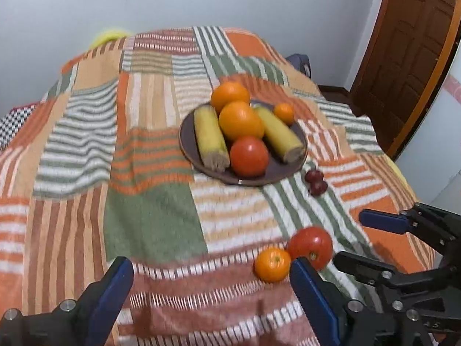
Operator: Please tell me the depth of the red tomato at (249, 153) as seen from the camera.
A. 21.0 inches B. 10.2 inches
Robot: B.
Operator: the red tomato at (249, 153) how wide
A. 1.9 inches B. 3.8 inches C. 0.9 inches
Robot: A.
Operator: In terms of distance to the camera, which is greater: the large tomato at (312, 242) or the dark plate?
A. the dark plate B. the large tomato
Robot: A.
